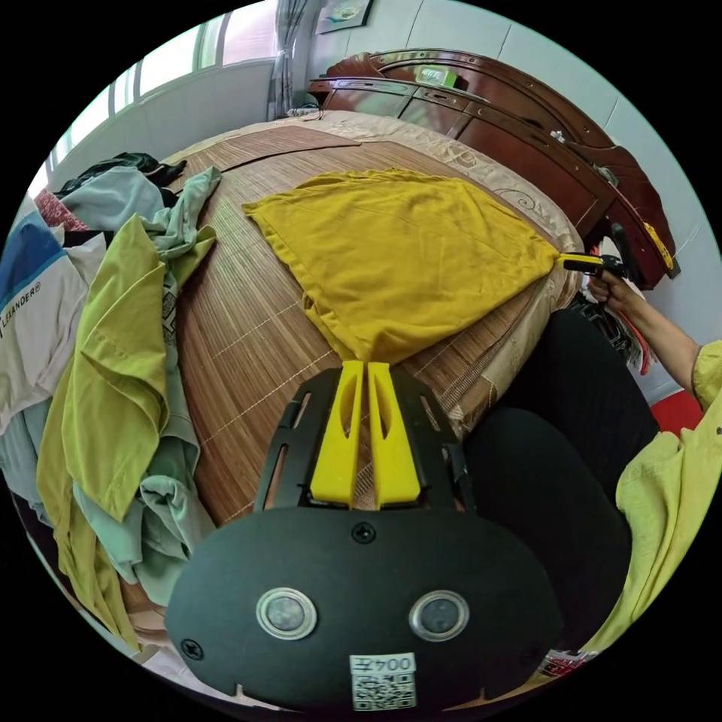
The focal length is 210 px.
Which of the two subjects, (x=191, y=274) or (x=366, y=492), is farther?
(x=191, y=274)

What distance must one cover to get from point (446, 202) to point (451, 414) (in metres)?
0.493

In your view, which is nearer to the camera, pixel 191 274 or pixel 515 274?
pixel 191 274

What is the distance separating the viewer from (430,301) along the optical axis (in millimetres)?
259

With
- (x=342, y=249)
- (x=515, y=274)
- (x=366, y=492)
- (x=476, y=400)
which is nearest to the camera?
(x=366, y=492)

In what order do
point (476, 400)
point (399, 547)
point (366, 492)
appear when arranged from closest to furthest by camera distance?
point (399, 547) → point (366, 492) → point (476, 400)

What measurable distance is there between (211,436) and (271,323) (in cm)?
14.3

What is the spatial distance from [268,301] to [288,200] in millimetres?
249

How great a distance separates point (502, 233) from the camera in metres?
0.381

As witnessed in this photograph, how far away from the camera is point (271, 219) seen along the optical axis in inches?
11.36

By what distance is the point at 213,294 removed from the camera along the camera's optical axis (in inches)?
9.50

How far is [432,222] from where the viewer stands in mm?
344

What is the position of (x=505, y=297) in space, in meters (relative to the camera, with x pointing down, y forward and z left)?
(-0.112, 0.288, -0.226)

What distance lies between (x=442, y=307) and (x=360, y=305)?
0.107 m

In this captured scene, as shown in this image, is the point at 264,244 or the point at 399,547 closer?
the point at 399,547

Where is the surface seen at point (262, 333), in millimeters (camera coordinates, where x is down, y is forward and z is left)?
(-38, 227, 119)

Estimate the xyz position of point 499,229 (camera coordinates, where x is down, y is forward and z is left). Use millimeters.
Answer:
(-336, 389, -328)

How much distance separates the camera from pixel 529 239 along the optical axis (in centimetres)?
39.7

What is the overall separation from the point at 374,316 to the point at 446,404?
128 mm

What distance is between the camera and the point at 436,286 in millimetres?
272

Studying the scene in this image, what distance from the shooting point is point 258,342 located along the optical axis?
0.729ft

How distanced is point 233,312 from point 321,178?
0.375m

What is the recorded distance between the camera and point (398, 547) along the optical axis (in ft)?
0.137
